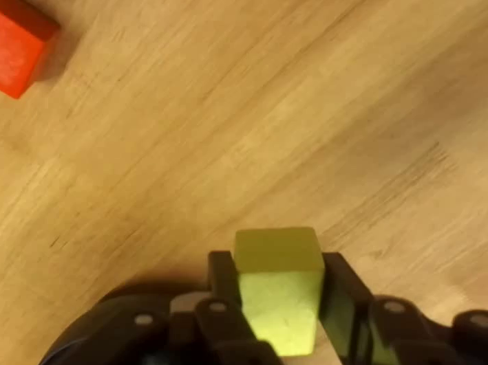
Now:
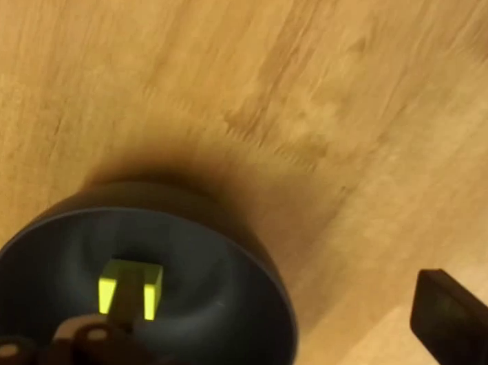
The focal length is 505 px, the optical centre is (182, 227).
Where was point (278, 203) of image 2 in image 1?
hidden
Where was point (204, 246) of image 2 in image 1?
hidden
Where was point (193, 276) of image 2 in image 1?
hidden
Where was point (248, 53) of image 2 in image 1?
hidden
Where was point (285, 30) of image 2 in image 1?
[332, 229]
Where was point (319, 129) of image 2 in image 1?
hidden
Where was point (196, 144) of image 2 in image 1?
hidden
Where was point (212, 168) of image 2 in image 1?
hidden
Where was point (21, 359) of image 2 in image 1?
on the gripper
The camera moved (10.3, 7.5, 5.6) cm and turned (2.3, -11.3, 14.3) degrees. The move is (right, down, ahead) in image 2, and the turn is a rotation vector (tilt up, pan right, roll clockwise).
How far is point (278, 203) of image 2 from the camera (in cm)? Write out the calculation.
Match in image 1: hidden, so can't triangulate
Depth by eye ≈ 29.2 cm
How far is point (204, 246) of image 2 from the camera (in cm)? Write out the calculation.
Match in image 1: hidden, so can't triangulate
Depth by eye ≈ 31.1 cm
